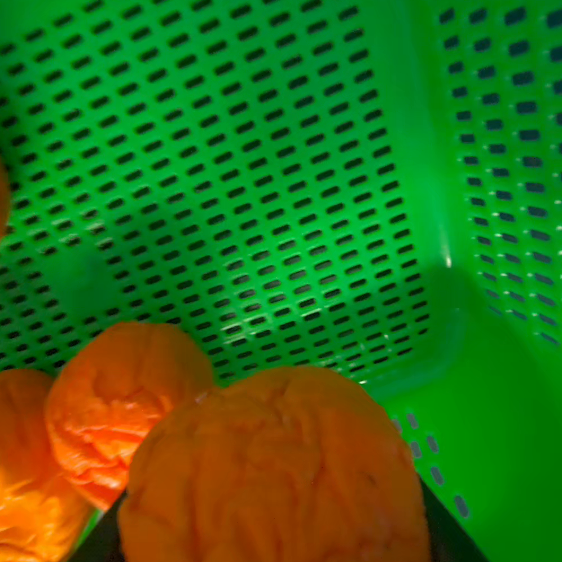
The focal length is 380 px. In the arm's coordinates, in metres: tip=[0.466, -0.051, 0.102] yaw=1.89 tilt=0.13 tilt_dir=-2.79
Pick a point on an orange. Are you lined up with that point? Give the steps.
Orange: at (274, 523)
Where the gripper would land: (269, 339)
Gap right in the image ≈ 0.001 m
Gap up in the image ≈ 0.023 m (measured parallel to the ground, though from here the point appears below the landing spot)
Image right, in the arm's axes = (cos(yaw), sin(yaw)) = (cos(1.89), sin(1.89)) = (-0.314, 0.949)
Image up, in the arm's axes = (-sin(yaw), cos(yaw)) = (-0.949, -0.314)
Move = gap right * image right + gap up * image up = 0.001 * (-0.314, 0.949) + 0.023 * (-0.949, -0.314) = (-0.022, -0.006) m
Goal = tip + move = (0.466, -0.051) + (-0.022, -0.006) = (0.444, -0.057) m
Distance to move = sqrt((-0.022)^2 + (-0.006)^2) = 0.023 m
Lined up (within 0.02 m)? 0.023 >= 0.02, so no
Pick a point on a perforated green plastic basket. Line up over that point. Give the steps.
Perforated green plastic basket: at (447, 182)
Where the gripper would land: (269, 339)
Gap right in the image ≈ 0.069 m
Gap up in the image ≈ 0.066 m
Image right, in the arm's axes = (cos(yaw), sin(yaw)) = (cos(1.89), sin(1.89)) = (-0.314, 0.949)
Image up, in the arm's axes = (-sin(yaw), cos(yaw)) = (-0.949, -0.314)
Move = gap right * image right + gap up * image up = 0.069 * (-0.314, 0.949) + 0.066 * (-0.949, -0.314) = (-0.084, 0.045) m
Goal = tip + move = (0.466, -0.051) + (-0.084, 0.045) = (0.382, -0.006) m
Distance to move = sqrt((-0.084)^2 + 0.045^2) = 0.095 m
Lined up to begin with (within 0.02 m)? 0.095 >= 0.02, so no
